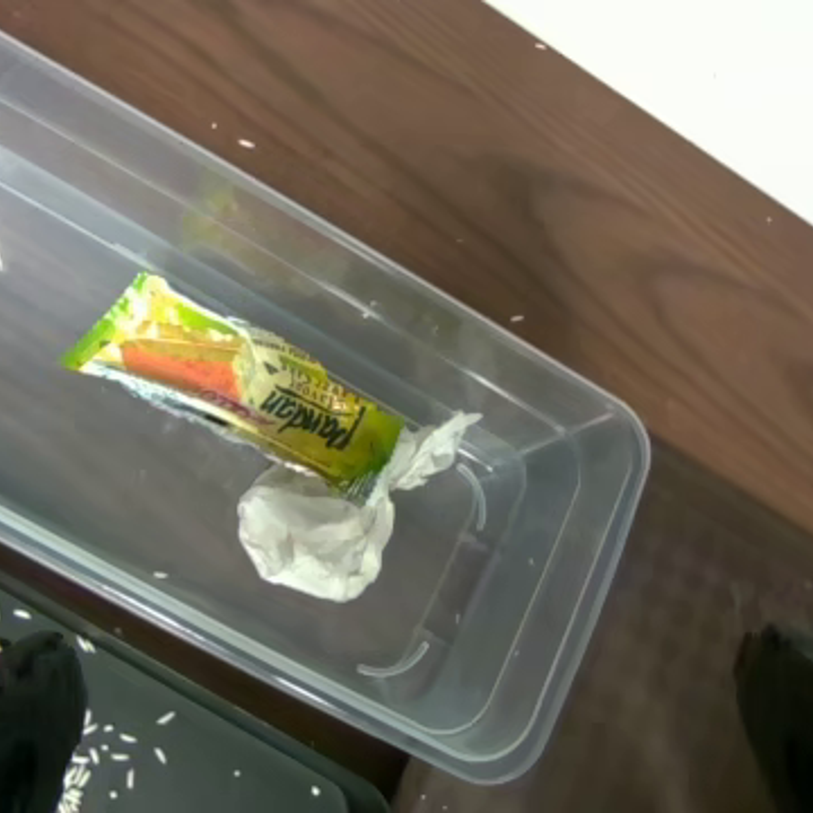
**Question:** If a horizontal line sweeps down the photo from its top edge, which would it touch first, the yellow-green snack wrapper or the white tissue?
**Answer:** The yellow-green snack wrapper

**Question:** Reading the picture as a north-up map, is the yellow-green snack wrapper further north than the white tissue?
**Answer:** Yes

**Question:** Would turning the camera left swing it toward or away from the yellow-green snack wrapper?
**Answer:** Toward

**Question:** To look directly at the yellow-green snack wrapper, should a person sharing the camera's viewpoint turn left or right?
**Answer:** Left

